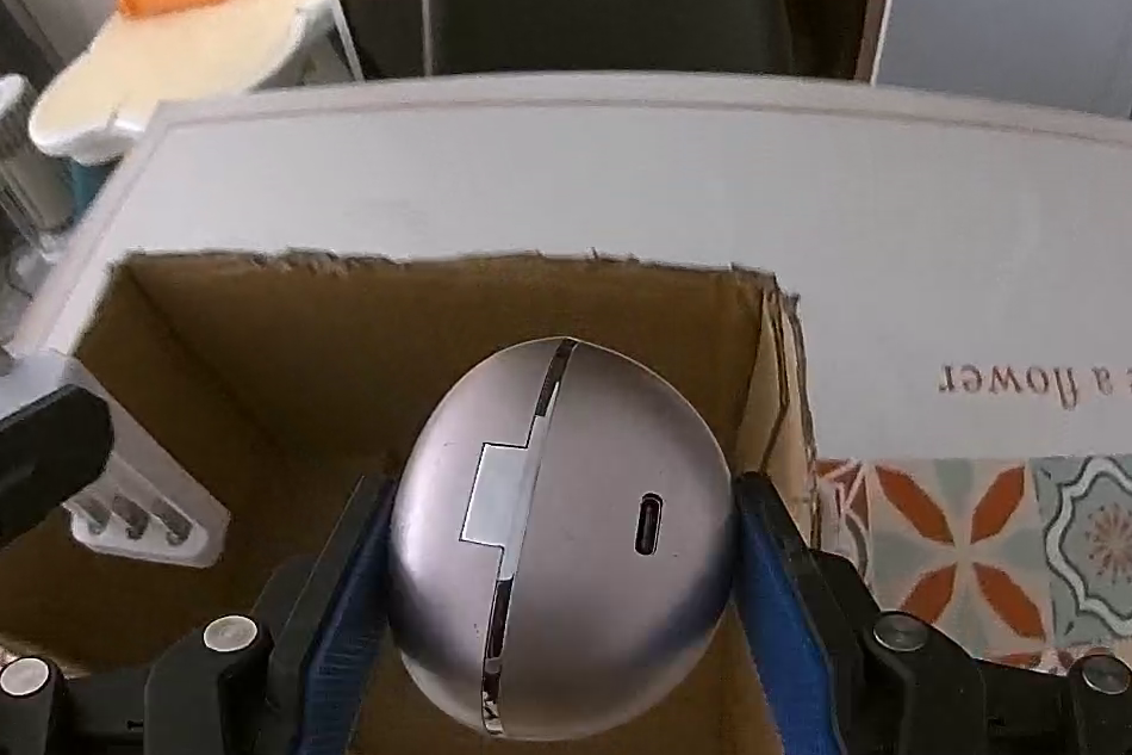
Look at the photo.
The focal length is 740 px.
(1) Width of the silver egg-shaped case located at <560, 546> please.
Solution: 2.0 in
(2) How far from the white desk located at <912, 200> is the silver egg-shaped case located at <560, 546>?
Solution: 16.1 in
(3) how far away is the silver egg-shaped case located at <560, 546> from the camera in this shot
Solution: 3.7 in
